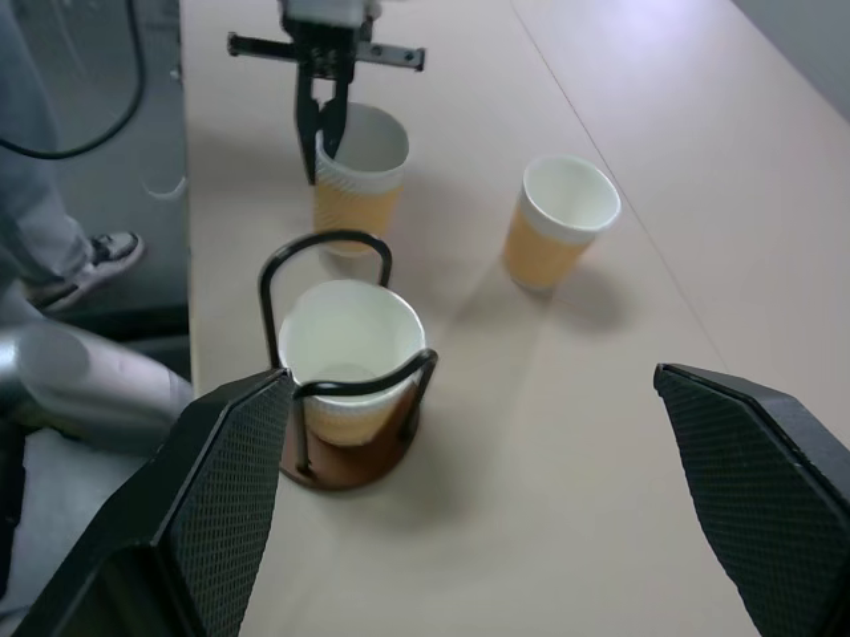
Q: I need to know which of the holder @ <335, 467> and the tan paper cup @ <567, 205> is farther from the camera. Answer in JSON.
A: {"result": "tan paper cup"}
